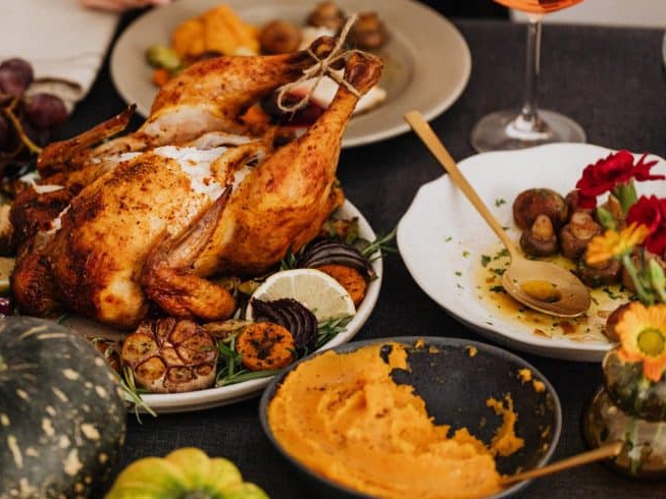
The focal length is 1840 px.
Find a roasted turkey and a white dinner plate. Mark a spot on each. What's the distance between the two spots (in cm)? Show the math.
Roasted turkey: at (180, 198), depth ≈ 126.1 cm
White dinner plate: at (240, 387), depth ≈ 119.3 cm
Gap in the image plane ≈ 12.7 cm
Depth gap = 126.1 - 119.3 = 6.8 cm
Straight-line distance = √(gap in the image plane² + depth gap²) = √(12.7² + 6.8²) = 14.4 cm
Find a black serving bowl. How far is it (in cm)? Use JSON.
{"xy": [457, 401], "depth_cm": 116.7}
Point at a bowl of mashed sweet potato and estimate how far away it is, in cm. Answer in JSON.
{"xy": [413, 419], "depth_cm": 113.9}
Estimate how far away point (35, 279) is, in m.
1.269
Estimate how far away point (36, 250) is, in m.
1.291
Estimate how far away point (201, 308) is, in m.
1.236
